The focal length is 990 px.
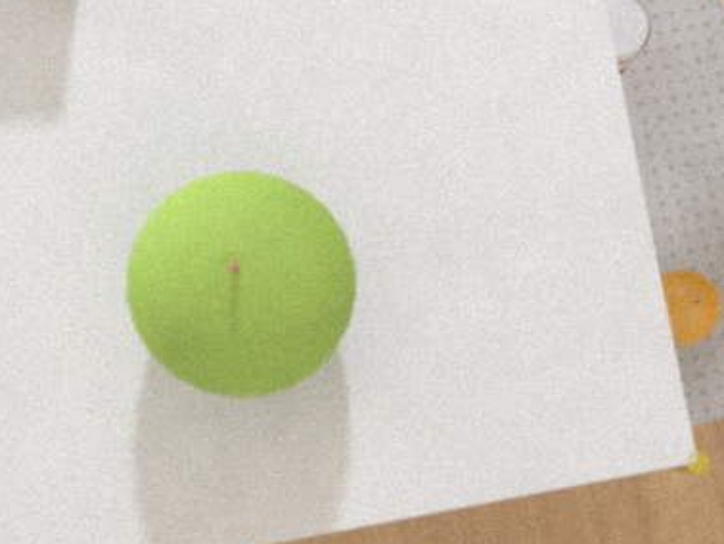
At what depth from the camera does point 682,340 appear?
3.135 ft

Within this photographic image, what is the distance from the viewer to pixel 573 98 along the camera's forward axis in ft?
1.203

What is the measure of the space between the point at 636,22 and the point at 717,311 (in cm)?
28.4

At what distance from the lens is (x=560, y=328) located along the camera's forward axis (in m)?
0.353

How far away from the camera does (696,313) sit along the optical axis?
0.940 meters

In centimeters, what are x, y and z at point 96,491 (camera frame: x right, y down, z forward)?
(-9.0, 7.5, 33.7)

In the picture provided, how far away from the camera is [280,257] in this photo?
0.287 meters

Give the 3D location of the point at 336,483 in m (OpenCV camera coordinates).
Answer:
(-0.009, 0.074, 0.341)

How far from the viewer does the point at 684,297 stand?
3.091 feet

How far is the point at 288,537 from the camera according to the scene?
338mm

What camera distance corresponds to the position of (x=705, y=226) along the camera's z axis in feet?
3.360

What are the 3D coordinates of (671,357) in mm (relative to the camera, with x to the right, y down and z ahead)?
(112, 31, 354)

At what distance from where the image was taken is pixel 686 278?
0.951m
